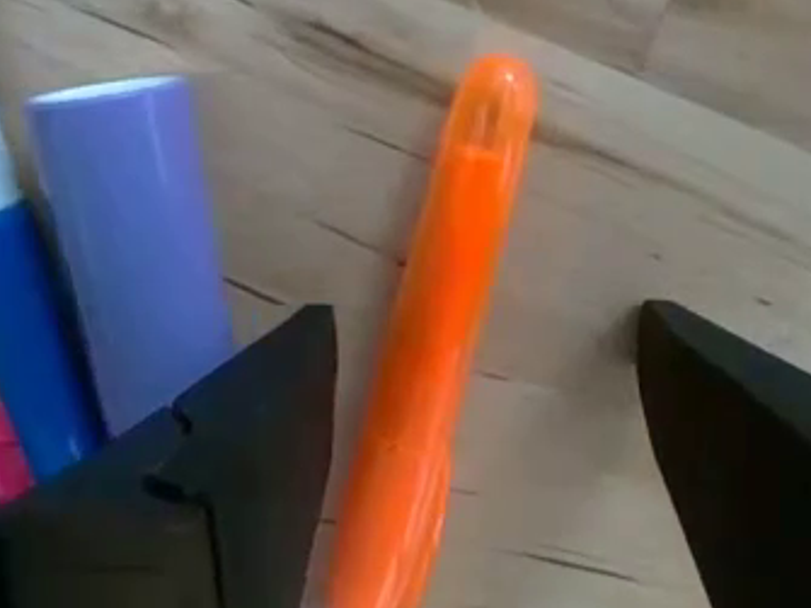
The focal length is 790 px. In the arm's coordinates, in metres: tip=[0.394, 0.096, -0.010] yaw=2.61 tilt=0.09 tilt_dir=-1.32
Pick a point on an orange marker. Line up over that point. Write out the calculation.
Orange marker: at (436, 345)
Spot straight below the gripper: (498, 332)
Offset right in the image ≈ -0.008 m
Offset up in the image ≈ 0.001 m
Image right, in the arm's axes = (cos(yaw), sin(yaw)) = (cos(2.61), sin(2.61)) = (-0.862, 0.507)
Image up, in the arm's axes = (-sin(yaw), cos(yaw)) = (-0.507, -0.862)
Move = offset right × image right + offset up × image up = -0.008 × (-0.862, 0.507) + 0.001 × (-0.507, -0.862) = (0.006, -0.005) m
Target = tip + move = (0.394, 0.096) + (0.006, -0.005) = (0.400, 0.091) m
Length of the move = √(0.006² + (-0.005)²) = 0.008 m
Lined up to begin with (within 0.02 m)? 0.008 < 0.02, so yes
